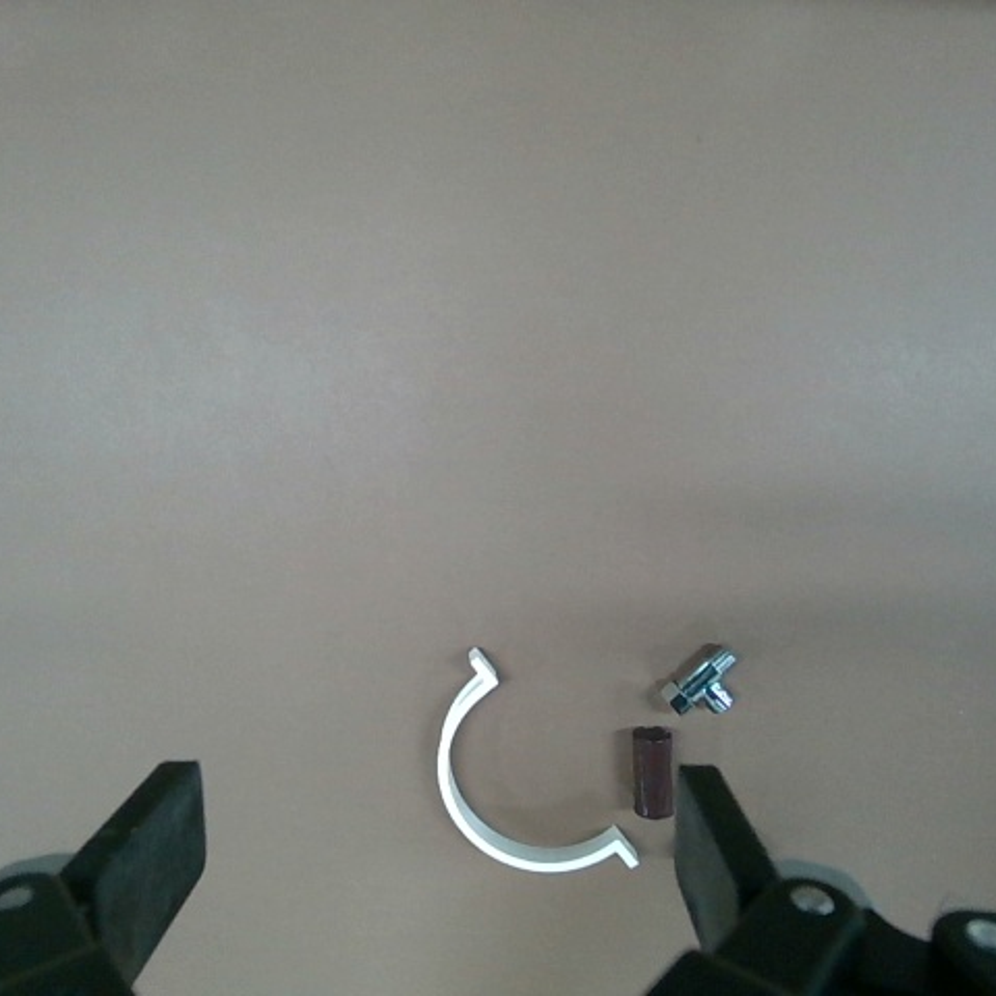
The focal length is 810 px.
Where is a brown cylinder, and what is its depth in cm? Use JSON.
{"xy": [652, 741], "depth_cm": 58.4}
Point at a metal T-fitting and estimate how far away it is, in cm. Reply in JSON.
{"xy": [702, 685], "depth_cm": 58.7}
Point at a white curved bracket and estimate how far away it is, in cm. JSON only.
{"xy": [521, 855], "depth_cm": 60.3}
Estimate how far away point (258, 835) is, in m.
0.621
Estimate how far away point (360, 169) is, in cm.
57.7
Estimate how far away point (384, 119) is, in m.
0.574
